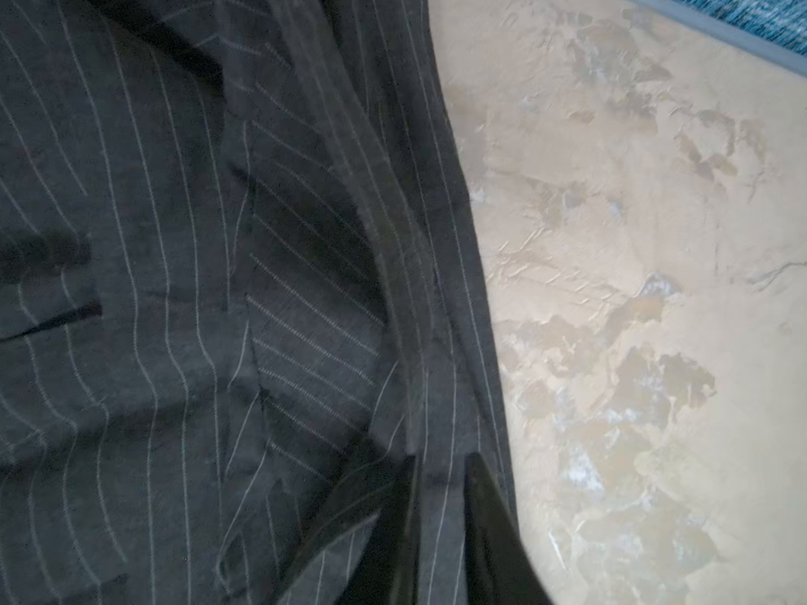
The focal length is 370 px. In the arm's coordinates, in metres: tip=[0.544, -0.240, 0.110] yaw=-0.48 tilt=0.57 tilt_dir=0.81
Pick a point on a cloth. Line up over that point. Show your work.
Cloth: pixel (213, 335)
Going straight down, the gripper lands at: (408, 390)
Error right in the picture ≈ -0.085 m
Error up in the picture ≈ 0.028 m
Picture right, in the arm's axes = (cos(yaw), sin(yaw)) = (cos(-0.48), sin(-0.48)) = (0.887, -0.462)
Picture up, in the arm's axes = (-sin(yaw), cos(yaw)) = (0.462, 0.887)
Move = error right · picture right + error up · picture up = -0.085 · (0.887, -0.462) + 0.028 · (0.462, 0.887) = (-0.062, 0.064) m
Target = tip + move = (0.544, -0.240) + (-0.062, 0.064) = (0.482, -0.176) m
Length of the move = √((-0.062)² + 0.064²) = 0.089 m
Already lined up (within 0.02 m)? 0.089 ≥ 0.02, so no
